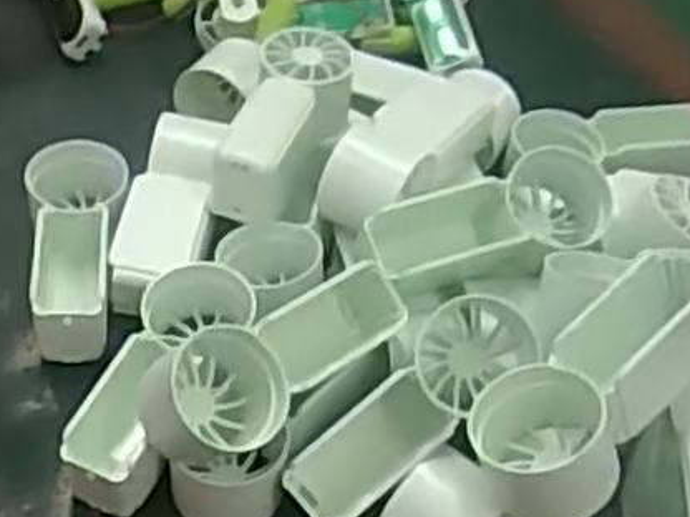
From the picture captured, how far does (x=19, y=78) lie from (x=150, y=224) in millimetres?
136

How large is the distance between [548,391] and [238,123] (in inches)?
6.58

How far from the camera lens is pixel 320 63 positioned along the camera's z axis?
49.2cm

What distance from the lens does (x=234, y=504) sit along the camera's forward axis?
0.382 m

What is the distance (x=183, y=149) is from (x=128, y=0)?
0.488ft

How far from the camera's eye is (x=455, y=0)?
59.2cm

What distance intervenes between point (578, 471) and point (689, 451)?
3.9 centimetres

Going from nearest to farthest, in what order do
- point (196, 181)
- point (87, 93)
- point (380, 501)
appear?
1. point (380, 501)
2. point (196, 181)
3. point (87, 93)

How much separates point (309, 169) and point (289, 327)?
9.9 centimetres

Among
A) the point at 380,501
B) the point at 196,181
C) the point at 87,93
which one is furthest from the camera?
the point at 87,93

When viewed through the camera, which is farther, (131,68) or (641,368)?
(131,68)

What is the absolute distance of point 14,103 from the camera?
1.776 feet

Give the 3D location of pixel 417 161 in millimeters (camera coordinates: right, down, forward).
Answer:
(26, -36, 447)

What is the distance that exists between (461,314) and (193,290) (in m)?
0.097

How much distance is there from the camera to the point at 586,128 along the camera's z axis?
0.522m

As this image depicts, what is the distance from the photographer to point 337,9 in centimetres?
57.1

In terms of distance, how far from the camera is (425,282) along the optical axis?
0.423 metres

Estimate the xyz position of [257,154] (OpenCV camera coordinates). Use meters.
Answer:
(-0.033, -0.039, 0.447)

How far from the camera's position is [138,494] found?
1.293 feet

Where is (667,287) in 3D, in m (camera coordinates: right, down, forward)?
(0.102, 0.010, 0.386)

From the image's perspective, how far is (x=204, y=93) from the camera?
512 millimetres

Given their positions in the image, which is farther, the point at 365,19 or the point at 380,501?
the point at 365,19

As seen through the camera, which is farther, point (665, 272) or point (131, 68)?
point (131, 68)
